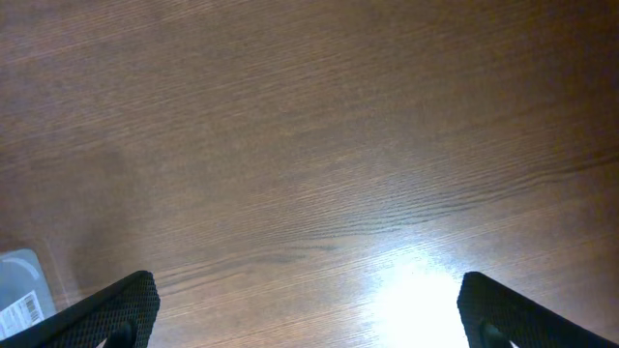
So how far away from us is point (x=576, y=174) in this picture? approx. 36.1 centimeters
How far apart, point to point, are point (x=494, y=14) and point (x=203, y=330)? approx. 47.6 centimeters
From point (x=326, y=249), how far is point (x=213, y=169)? approx. 15.3 centimeters
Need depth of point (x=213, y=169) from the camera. approx. 33.7 centimeters
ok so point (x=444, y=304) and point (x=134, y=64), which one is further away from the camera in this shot point (x=444, y=304)
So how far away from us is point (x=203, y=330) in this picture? approx. 35.7 centimeters
